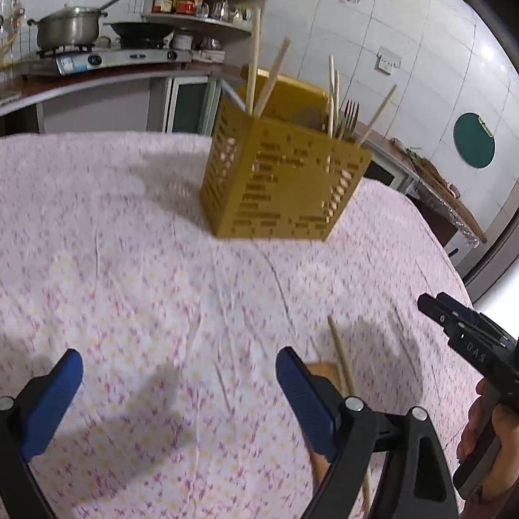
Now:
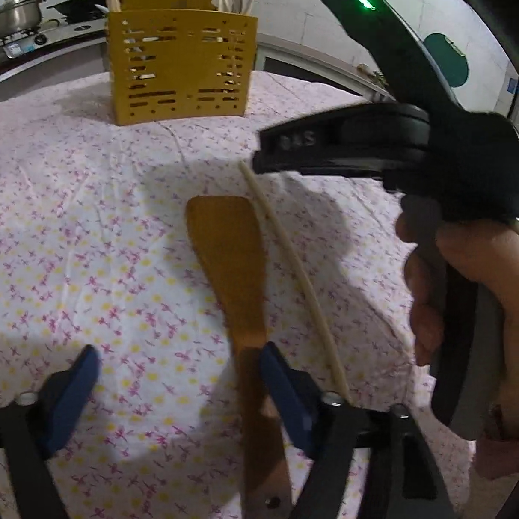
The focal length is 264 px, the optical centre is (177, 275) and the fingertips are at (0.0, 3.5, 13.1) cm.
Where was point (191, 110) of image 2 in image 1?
[285, 233]
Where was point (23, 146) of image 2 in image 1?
[107, 239]
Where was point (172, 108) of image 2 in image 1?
[270, 230]
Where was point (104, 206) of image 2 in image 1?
[224, 365]
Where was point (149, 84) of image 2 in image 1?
[260, 205]
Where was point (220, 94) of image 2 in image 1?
[315, 222]
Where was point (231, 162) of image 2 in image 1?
[323, 315]
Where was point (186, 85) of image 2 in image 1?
[291, 210]
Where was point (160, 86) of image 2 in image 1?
[269, 208]
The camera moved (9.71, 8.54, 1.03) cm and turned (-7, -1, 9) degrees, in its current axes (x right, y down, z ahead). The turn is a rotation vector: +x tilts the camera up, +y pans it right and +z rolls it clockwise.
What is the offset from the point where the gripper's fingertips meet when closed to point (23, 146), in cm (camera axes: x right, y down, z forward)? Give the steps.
In image 1: (107, 239)
Lens distortion: too large to triangulate
Depth ≈ 22.4 cm
Right of the camera ≈ -16.6 cm
Down from the camera ≈ -13.9 cm
From the fingertips = (right, down, depth) - fingertips = (-16.6, -13.9, 22.4) - (0.0, 3.5, 13.1) = (-16.6, -17.4, 9.3) cm
If I closed now, would that point be between the fingertips? no
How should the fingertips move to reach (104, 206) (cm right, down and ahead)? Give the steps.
In image 1: (224, 365)
Lens distortion: small
With the camera's turn undone = (224, 365) rotated by (7, 1, -9) degrees = (238, 322)
Parallax in x = 238 - 104 = 134 px
Pixels from centre = 238 - 177 = 61 px
Depth = (focal length · move right - pixels from centre · move ahead) / parallax = (264 · 9.71 - 61 · 1.03) / 134 = (2563.44 - 62.83) / 134 = 2500.61 / 134 = 18.7 cm
Right of the camera ≈ -5.5 cm
Down from the camera ≈ -5.1 cm
From the fingertips = (right, down, depth) - fingertips = (-5.5, -5.1, 18.7) - (0.0, 3.5, 13.1) = (-5.5, -8.6, 5.6) cm
If I closed now, would that point be between the fingertips? no
